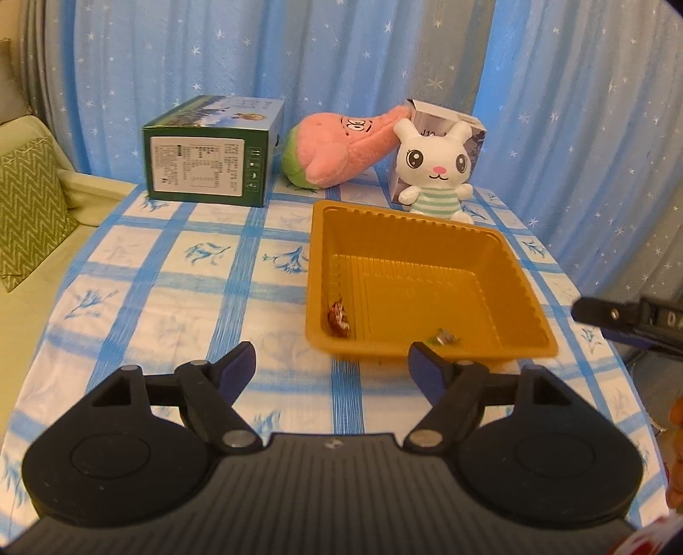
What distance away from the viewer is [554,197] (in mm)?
697

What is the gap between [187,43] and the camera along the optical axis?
2.044ft

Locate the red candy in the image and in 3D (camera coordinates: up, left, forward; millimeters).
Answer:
[337, 320], at (-49, -5, 311)

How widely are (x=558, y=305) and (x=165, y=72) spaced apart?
1096 mm

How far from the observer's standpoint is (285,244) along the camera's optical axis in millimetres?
428

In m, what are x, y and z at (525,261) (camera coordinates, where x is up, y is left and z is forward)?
(0.016, -0.349, 0.504)

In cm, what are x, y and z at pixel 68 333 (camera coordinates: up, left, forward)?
(-6.8, 28.7, 25.2)

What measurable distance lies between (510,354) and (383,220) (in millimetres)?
224

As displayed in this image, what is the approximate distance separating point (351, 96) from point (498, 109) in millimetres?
372

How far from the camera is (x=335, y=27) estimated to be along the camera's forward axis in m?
0.577

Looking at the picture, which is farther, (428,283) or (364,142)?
(364,142)

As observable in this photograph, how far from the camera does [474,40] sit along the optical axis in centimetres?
50.6

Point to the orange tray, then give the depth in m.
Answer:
[529, 294], 0.334 m

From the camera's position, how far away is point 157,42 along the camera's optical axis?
25.02 inches

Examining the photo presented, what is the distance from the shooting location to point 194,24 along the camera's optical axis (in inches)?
23.00

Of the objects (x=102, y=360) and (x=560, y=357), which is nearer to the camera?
(x=102, y=360)

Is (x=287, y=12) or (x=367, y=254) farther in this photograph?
(x=287, y=12)

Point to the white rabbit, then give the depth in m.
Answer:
(435,170), 0.449 m

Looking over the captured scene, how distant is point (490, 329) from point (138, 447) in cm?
40.2

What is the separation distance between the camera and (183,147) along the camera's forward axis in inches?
16.26
